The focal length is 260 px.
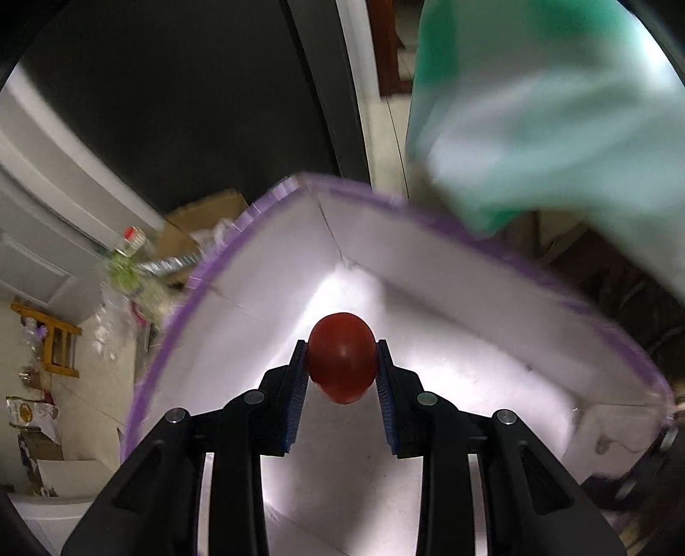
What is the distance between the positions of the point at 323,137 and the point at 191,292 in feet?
1.392

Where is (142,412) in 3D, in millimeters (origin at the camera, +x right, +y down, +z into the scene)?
(-120, 76, 109)

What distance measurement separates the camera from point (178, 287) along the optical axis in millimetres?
685

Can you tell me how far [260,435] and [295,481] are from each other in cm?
15.9

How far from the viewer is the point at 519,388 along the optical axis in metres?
0.162

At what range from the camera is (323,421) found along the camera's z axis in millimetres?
183

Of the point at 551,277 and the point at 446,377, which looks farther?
the point at 446,377

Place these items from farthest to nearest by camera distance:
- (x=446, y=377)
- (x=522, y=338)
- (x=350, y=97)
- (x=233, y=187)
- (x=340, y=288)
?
(x=233, y=187) > (x=350, y=97) > (x=340, y=288) > (x=446, y=377) > (x=522, y=338)

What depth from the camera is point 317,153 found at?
1.568 feet

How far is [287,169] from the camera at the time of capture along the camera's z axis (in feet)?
1.705

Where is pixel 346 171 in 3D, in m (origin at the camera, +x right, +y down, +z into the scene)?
(0.006, -0.236, 0.518)

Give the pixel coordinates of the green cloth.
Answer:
(556, 107)

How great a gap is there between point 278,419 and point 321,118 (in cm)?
46.2

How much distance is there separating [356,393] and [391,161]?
834 mm

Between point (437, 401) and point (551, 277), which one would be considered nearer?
point (437, 401)

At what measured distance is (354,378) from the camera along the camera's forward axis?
9.8cm

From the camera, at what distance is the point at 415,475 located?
155mm

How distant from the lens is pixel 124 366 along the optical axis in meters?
0.714
